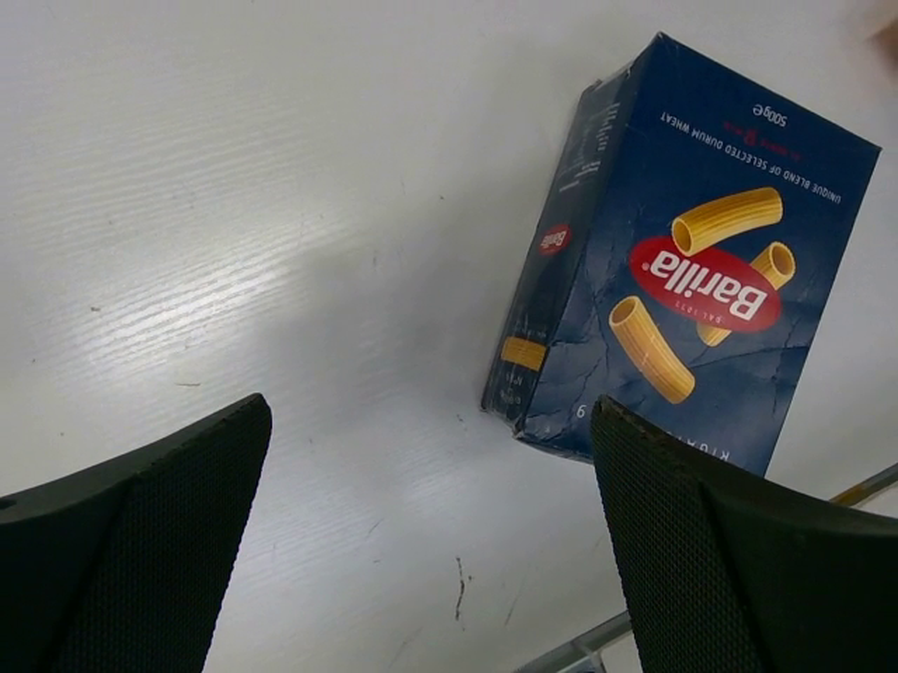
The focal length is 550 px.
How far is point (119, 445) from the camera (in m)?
0.28
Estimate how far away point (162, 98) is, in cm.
26.4
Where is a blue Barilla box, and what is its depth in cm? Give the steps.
Position in the image: (693, 230)
Edge pixels: (541, 219), (820, 318)
Size in the image = √((820 - 541)² + (318 - 219)²) = 296 px
Real size ≈ 15.2 cm
Distance from the camera = focal length · real size / size in the image = 550 · 15.2 / 296 = 28.2 cm
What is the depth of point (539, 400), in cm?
25.3
